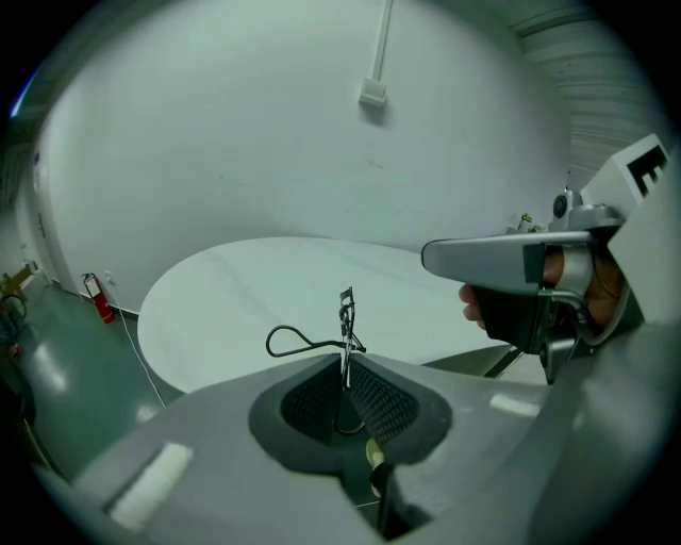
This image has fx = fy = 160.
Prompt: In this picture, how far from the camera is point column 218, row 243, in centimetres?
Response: 57.6 centimetres

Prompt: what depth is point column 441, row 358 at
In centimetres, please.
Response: 22.9 centimetres

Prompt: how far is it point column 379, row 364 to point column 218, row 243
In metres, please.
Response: 0.761 metres

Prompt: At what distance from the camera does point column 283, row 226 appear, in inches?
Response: 23.2 inches

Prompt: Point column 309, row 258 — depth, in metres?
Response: 0.461 metres

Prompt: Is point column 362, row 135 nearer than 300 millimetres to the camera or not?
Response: No

